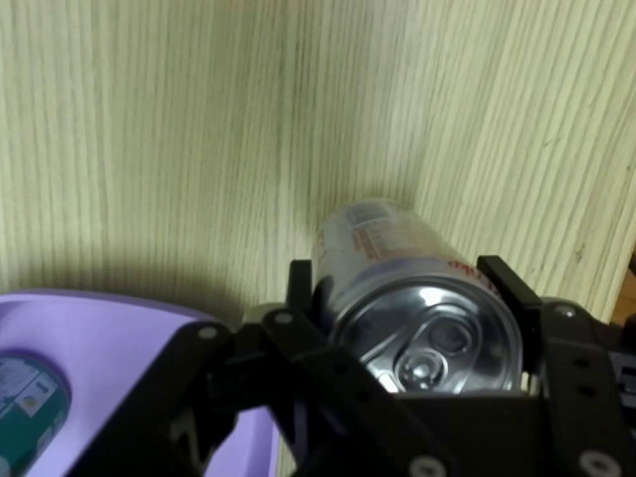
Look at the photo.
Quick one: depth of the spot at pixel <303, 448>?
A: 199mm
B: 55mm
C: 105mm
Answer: C
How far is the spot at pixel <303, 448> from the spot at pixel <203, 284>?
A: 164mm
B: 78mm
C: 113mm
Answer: A
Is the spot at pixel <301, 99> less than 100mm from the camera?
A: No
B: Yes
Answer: A
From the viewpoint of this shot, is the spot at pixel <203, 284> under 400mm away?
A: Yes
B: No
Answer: A
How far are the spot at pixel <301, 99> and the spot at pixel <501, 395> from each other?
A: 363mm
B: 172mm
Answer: B
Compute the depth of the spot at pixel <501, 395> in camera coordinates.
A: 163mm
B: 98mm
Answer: B
